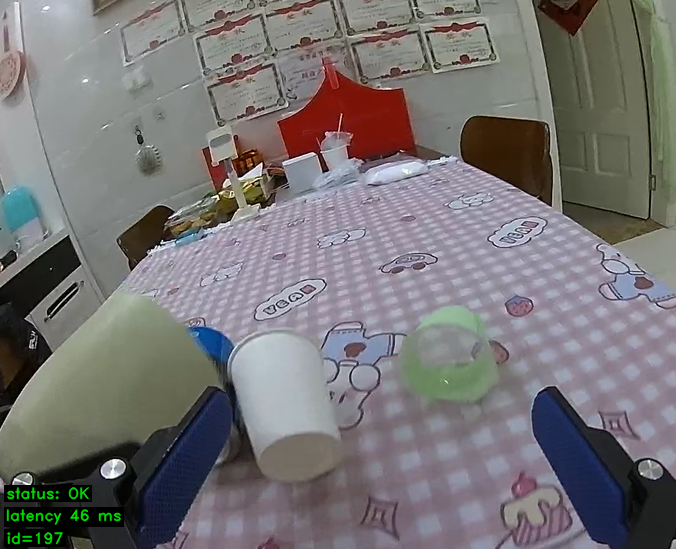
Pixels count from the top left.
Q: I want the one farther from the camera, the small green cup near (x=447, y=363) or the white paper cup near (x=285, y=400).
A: small green cup
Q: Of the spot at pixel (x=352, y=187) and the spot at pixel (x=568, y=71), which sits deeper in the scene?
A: spot at pixel (x=568, y=71)
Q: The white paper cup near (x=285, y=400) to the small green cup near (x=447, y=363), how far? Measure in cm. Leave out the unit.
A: 12.5
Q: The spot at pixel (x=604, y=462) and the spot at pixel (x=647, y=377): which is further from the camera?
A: spot at pixel (x=647, y=377)
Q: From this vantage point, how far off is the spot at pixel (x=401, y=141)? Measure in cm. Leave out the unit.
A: 116.0
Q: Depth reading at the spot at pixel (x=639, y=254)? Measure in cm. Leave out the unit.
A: 147.0
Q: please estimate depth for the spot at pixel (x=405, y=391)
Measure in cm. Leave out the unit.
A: 26.9
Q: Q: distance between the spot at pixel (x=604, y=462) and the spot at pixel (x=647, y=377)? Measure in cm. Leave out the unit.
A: 20.3
